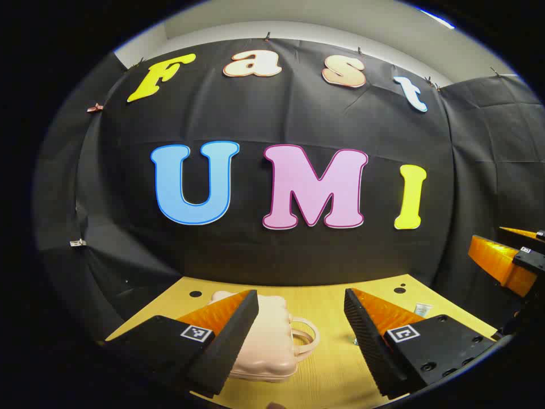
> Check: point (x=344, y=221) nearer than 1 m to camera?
yes
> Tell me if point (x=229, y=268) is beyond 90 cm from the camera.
no
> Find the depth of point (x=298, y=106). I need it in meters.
0.567 m
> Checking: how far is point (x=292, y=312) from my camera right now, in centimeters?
54.4 cm
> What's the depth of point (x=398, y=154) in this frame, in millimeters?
580 mm
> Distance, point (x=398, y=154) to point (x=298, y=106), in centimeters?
44.1 cm
